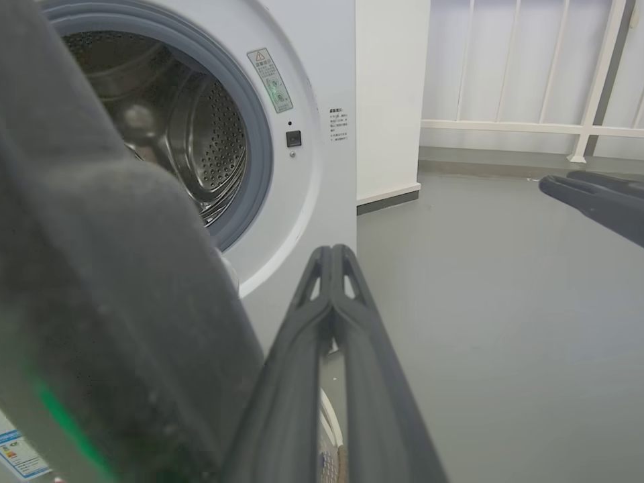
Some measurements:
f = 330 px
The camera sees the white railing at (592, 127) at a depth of 49.7 inches.
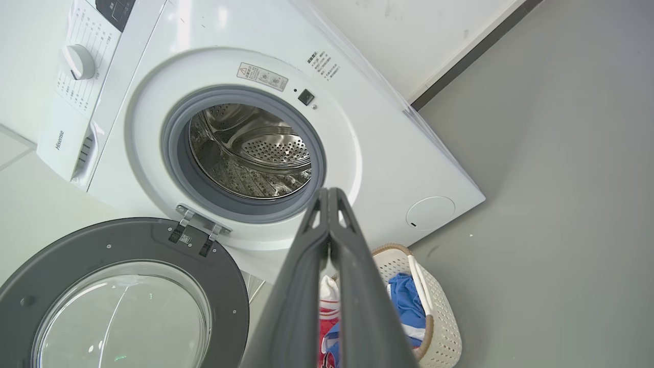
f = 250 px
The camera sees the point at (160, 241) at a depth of 21.6 inches.
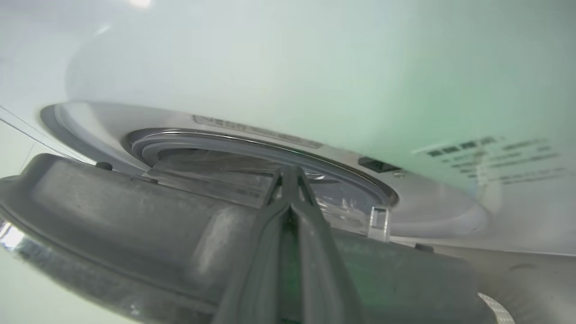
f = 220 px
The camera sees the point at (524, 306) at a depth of 14.2 inches.
